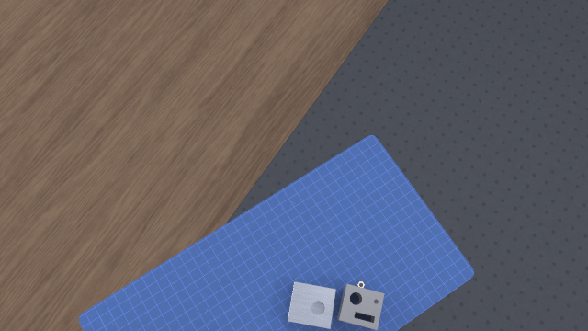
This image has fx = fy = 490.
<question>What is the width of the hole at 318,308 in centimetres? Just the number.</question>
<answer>2.1</answer>
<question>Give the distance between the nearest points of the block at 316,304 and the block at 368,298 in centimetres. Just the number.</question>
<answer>1.0</answer>
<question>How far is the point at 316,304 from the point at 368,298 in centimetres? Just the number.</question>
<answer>8.5</answer>
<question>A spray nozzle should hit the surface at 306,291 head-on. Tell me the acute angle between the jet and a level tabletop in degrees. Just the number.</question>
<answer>90</answer>
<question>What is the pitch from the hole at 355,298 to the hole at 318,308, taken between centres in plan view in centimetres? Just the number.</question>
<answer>6.0</answer>
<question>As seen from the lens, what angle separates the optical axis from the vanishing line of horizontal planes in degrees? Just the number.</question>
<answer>73</answer>
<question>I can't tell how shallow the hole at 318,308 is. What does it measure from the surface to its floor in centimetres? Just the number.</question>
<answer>1.2</answer>
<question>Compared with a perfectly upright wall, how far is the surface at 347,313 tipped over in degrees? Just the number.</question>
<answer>90</answer>
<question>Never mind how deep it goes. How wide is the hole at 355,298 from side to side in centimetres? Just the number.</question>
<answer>1.9</answer>
